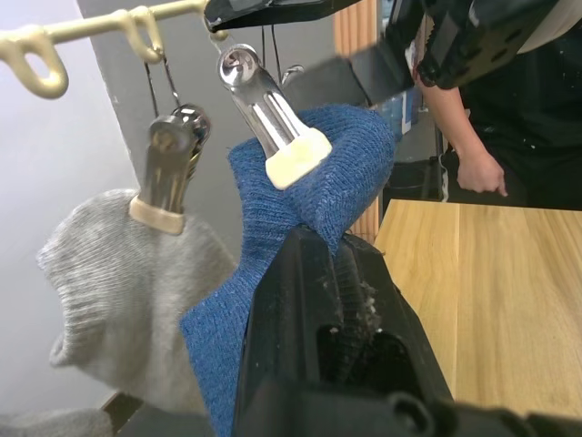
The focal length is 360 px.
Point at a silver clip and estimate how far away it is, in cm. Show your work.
Location: (264, 106)
Opposite edges: (239, 109), (276, 84)
Size in pixels = sqrt((276 - 239)^2 + (109 - 84)^2) = 45 px
Actual size: about 1.4 cm
Distance from the camera = focal length * actual size / size in pixels = 360 * 1.4 / 45 = 11.2 cm
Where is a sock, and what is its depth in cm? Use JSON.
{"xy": [326, 200], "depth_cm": 8.7}
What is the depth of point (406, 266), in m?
0.402
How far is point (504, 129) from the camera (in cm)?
84.3
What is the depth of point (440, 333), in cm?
31.4
